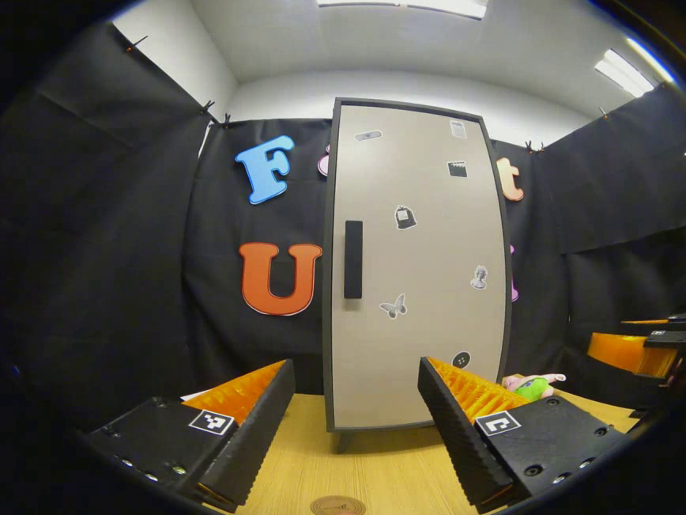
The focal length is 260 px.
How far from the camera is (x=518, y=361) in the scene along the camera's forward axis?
754 mm

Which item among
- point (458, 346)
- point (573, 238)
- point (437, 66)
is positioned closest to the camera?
point (458, 346)

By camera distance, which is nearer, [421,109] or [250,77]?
[421,109]

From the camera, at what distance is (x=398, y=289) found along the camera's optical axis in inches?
17.44

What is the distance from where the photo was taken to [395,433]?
1.756 feet

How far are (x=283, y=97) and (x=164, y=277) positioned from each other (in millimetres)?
1539

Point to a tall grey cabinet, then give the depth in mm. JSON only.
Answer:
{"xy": [414, 272], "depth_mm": 447}

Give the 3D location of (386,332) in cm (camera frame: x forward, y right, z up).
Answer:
(43.3, 7.7, -15.5)

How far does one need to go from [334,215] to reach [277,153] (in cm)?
72.5

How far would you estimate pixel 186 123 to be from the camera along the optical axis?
79.4 cm

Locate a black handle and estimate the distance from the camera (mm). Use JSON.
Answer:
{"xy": [353, 259], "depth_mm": 436}

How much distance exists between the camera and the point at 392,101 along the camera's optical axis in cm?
49.9

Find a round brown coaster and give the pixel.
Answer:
(337, 506)

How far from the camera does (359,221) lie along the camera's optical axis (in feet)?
1.465

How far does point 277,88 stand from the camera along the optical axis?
1.450 meters

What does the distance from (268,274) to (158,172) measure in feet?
2.025

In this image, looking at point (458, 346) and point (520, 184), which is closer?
point (458, 346)

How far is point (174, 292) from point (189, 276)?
9.5cm

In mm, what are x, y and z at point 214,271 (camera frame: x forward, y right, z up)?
(840, -470, -61)

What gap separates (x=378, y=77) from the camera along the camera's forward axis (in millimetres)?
1352
